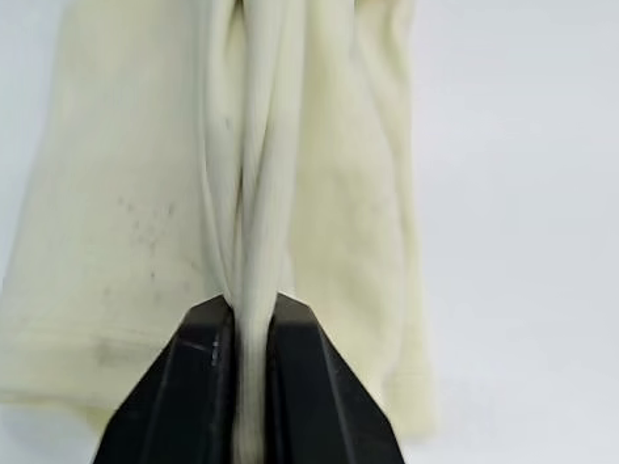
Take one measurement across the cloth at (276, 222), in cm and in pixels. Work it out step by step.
Real size: about 15.4 cm
Edges: (20, 222), (415, 222)
Apparent size = 415 - 20 = 395 px
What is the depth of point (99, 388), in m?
0.14
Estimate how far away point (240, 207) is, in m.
0.09
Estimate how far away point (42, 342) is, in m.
0.15
